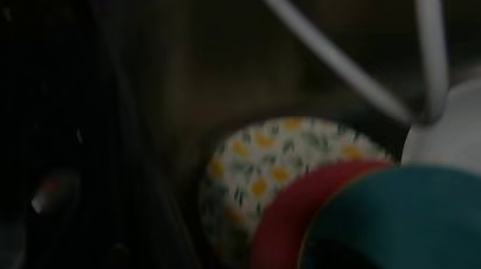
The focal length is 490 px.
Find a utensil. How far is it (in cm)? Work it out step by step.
Position in the image: (269, 154)
Edges: (204, 230), (339, 123)
Span in the image = sqrt((339 - 204)^2 + (230 - 123)^2) = 172 px
Physical span ≈ 16.0 cm
Distance = focal length * physical span / span in the image = 490 * 16.0 / 172 = 45.6 cm
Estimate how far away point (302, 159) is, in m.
0.435
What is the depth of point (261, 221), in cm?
39.2
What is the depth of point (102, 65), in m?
0.254
